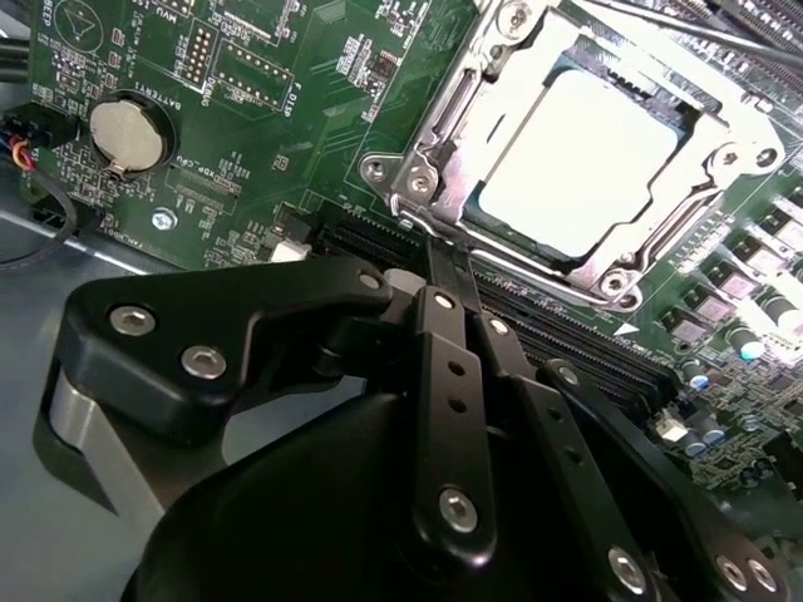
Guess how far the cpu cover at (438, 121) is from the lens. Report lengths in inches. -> The cpu cover at (438, 121) is at a depth of 5.2 in.
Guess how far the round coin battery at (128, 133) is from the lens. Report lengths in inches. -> The round coin battery at (128, 133) is at a depth of 5.4 in.
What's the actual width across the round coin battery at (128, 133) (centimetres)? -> The real-world width of the round coin battery at (128, 133) is close to 2.3 cm.
